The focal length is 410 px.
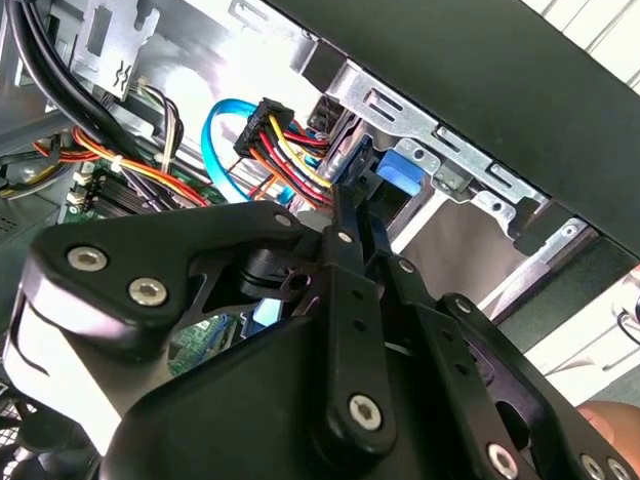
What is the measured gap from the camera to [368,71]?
0.118 metres

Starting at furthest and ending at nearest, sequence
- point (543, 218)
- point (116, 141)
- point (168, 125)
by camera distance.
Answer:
1. point (168, 125)
2. point (116, 141)
3. point (543, 218)

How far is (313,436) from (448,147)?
0.321 feet

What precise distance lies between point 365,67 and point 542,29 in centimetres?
4.7

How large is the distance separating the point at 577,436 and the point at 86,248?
4.10 inches

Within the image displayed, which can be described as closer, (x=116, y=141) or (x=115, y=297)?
(x=115, y=297)

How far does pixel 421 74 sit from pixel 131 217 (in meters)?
0.086

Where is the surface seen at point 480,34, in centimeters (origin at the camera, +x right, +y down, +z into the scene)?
(4.3, -5.6, 10.8)

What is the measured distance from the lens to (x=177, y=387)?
62mm

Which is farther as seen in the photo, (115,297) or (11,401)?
(11,401)

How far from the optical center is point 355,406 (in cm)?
6.4

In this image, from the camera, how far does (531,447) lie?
0.289 feet

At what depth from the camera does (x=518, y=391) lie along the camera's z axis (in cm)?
9.7

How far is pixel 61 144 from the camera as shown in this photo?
0.278 meters

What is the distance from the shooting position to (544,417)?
0.089 metres

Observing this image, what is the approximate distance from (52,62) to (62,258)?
0.482 feet

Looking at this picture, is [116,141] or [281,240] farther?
[116,141]

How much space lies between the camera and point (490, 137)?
122 millimetres

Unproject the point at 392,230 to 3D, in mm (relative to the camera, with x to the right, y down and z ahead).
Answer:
(29, -4, 164)

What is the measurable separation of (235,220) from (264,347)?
1.47 inches

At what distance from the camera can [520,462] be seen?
2.66 inches

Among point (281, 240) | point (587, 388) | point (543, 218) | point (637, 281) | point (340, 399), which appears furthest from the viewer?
point (587, 388)

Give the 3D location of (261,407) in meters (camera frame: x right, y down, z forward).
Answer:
(-0.009, 0.027, 0.065)
